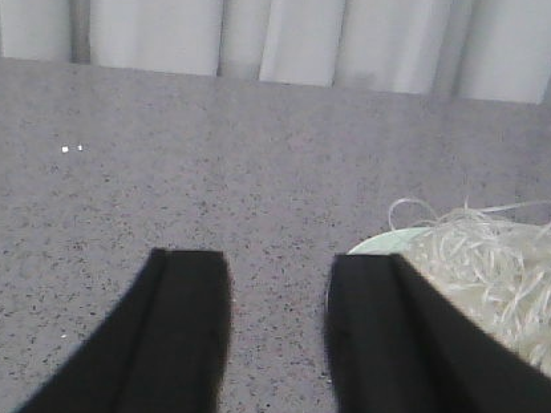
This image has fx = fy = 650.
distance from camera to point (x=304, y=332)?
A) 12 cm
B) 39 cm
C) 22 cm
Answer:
B)
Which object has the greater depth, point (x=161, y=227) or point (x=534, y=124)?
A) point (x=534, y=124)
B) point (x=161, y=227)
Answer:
A)
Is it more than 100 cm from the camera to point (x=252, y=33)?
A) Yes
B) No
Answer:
B)
